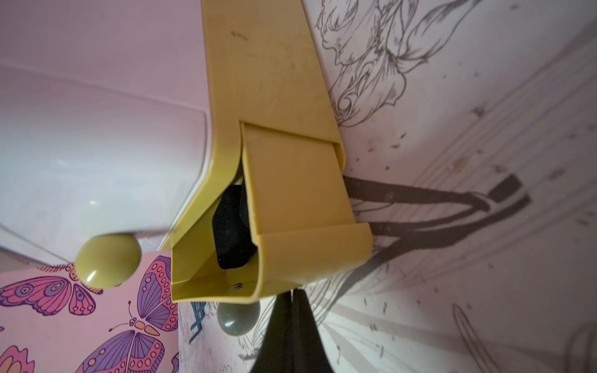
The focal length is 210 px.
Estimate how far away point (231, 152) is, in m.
0.07
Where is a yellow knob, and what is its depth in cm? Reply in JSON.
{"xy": [108, 257], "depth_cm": 11.2}
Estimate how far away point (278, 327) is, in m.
0.07
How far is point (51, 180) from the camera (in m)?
0.06
